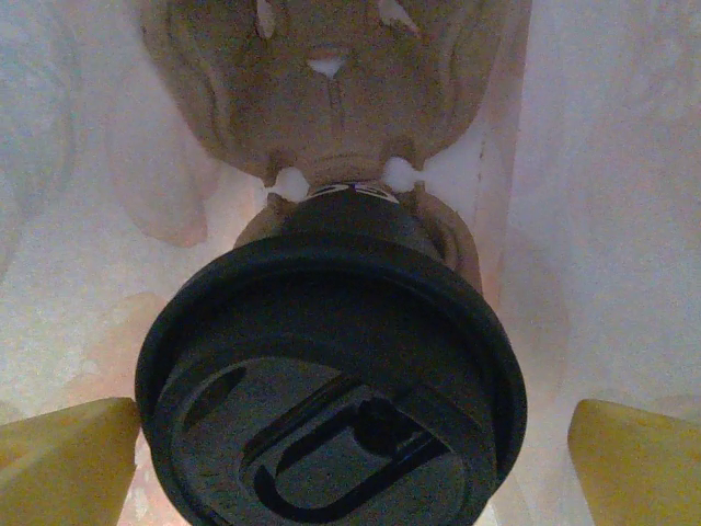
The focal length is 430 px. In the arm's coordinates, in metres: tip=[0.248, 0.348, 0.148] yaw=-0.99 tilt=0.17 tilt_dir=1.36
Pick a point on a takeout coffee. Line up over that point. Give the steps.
Takeout coffee: at (328, 372)
Going straight down, the gripper lands at: (356, 420)
Gap right in the image ≈ -0.003 m
Gap up in the image ≈ 0.022 m
Image right, in the arm's axes = (cos(yaw), sin(yaw)) = (cos(-0.99), sin(-0.99)) = (0.549, -0.836)
Image up, in the arm's axes = (-sin(yaw), cos(yaw)) = (0.836, 0.549)
Move = gap right * image right + gap up * image up = -0.003 * (0.549, -0.836) + 0.022 * (0.836, 0.549) = (0.017, 0.015) m
New position = tip + move = (0.248, 0.348) + (0.017, 0.015) = (0.265, 0.363) m
Distance to move = sqrt(0.017^2 + 0.015^2) = 0.023 m
Lined up before moving (within 0.02 m)? 0.023 >= 0.02, so no
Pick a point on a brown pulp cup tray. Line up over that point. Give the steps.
Brown pulp cup tray: at (328, 87)
Going straight down, the gripper lands at: (356, 420)
Gap right in the image ≈ -0.018 m
Gap up in the image ≈ 0.071 m
Image right, in the arm's axes = (cos(yaw), sin(yaw)) = (cos(-0.99), sin(-0.99)) = (0.549, -0.836)
Image up, in the arm's axes = (-sin(yaw), cos(yaw)) = (0.836, 0.549)
Move = gap right * image right + gap up * image up = -0.018 * (0.549, -0.836) + 0.071 * (0.836, 0.549) = (0.049, 0.054) m
New position = tip + move = (0.248, 0.348) + (0.049, 0.054) = (0.297, 0.402) m
Distance to move = sqrt(0.049^2 + 0.054^2) = 0.073 m
Lined up before moving (within 0.02 m)? 0.073 >= 0.02, so no
